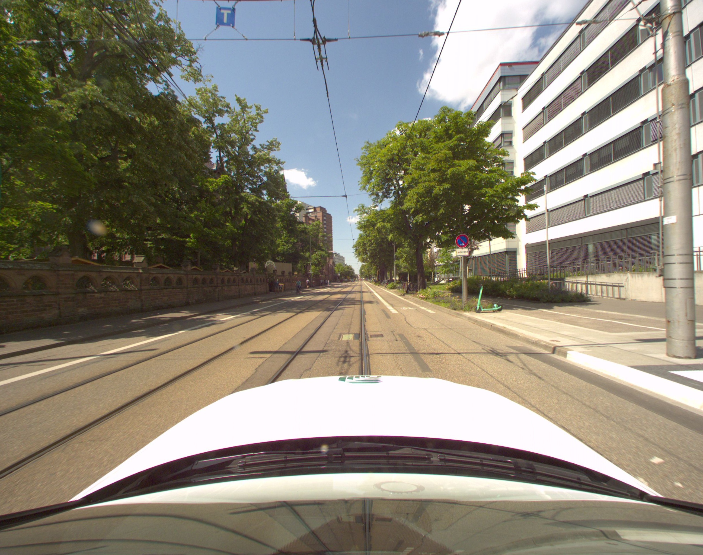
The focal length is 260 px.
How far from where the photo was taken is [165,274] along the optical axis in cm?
1494

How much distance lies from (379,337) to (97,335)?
8.97 meters

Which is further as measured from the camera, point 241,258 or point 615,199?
point 241,258

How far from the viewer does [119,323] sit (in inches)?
405

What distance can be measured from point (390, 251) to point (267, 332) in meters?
33.7

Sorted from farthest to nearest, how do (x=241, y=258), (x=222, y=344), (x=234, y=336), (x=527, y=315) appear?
(x=241, y=258)
(x=527, y=315)
(x=234, y=336)
(x=222, y=344)

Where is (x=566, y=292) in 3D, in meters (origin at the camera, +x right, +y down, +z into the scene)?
(10.82, 0.86, 13.53)

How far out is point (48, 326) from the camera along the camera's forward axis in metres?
9.21

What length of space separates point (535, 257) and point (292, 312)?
79.5ft

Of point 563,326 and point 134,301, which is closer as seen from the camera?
point 563,326

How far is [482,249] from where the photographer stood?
107ft

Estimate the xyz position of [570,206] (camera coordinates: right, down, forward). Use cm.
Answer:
(1722, -554, 2114)

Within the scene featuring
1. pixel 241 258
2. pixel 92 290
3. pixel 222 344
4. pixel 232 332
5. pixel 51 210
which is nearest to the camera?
pixel 222 344

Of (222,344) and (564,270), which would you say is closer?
(222,344)

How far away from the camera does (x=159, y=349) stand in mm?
6226

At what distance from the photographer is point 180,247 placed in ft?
81.5

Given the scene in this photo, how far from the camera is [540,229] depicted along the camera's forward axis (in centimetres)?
2472

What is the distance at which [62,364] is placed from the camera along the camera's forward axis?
533 cm

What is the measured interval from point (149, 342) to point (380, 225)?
17.8m

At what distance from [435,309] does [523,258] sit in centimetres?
1930

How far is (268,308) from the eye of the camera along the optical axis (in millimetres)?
15642

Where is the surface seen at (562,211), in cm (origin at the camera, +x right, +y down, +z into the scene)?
(1729, -533, 2212)

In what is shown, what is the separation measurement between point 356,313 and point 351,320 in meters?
2.16
